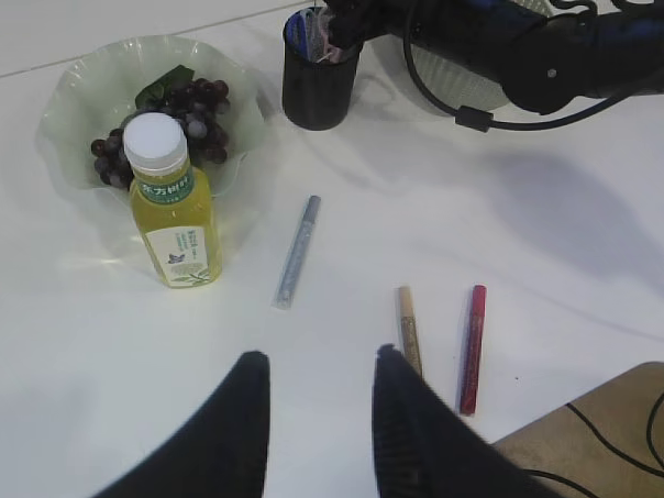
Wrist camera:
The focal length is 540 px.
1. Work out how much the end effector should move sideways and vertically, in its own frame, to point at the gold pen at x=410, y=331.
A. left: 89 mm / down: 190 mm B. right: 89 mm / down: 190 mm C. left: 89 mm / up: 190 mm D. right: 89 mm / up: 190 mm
B
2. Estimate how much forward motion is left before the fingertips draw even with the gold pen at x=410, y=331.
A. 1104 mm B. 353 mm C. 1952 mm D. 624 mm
B
